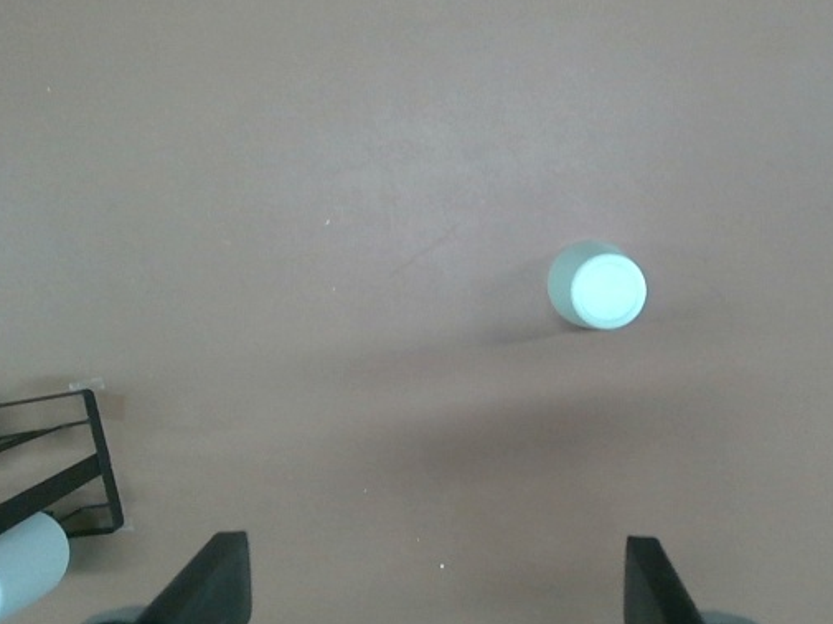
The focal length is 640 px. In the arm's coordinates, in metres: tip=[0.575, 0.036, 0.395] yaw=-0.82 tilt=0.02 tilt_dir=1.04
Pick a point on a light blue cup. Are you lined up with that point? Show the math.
Light blue cup: pixel (597, 288)
Spot straight below the gripper: (471, 343)
Error right in the picture ≈ 0.094 m
Error up in the picture ≈ 0.051 m
Picture right, in the arm's axes = (cos(yaw), sin(yaw)) = (cos(-0.82), sin(-0.82)) = (0.682, -0.731)
Picture up, in the arm's axes = (-sin(yaw), cos(yaw)) = (0.731, 0.682)
Move = error right × picture right + error up × picture up = 0.094 × (0.682, -0.731) + 0.051 × (0.731, 0.682) = (0.101, -0.034) m
New position = tip + move = (0.575, 0.036) + (0.101, -0.034) = (0.676, 0.002) m
Length of the move = √(0.101² + (-0.034)²) = 0.107 m
Lined up (within 0.02 m)? 0.107 ≥ 0.02, so no
